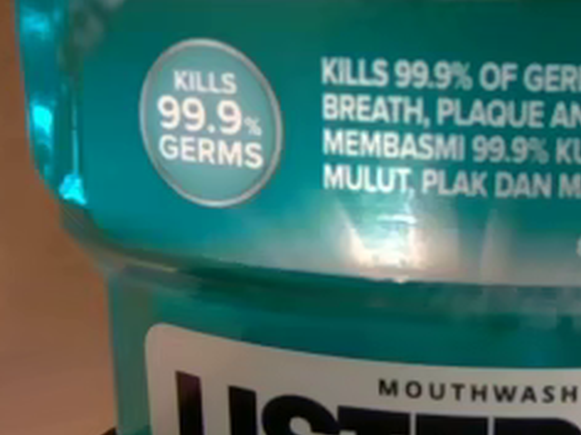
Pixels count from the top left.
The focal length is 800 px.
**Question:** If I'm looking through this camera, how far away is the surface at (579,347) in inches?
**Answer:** About 2.1 inches.

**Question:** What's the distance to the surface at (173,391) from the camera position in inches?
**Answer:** 2.7 inches or so.

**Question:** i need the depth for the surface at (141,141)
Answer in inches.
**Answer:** I'd estimate 2.4 inches.

